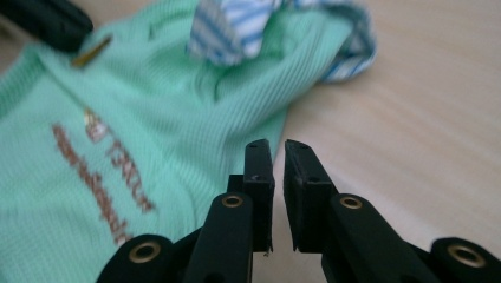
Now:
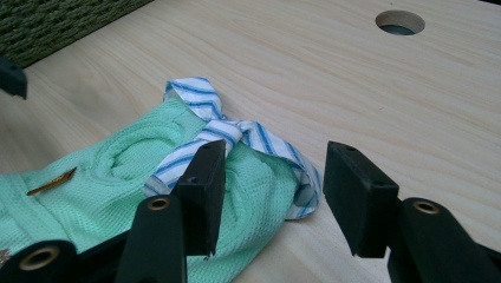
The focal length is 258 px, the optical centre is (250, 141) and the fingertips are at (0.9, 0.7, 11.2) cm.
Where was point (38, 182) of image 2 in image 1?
[77, 52]
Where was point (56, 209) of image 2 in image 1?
[99, 74]
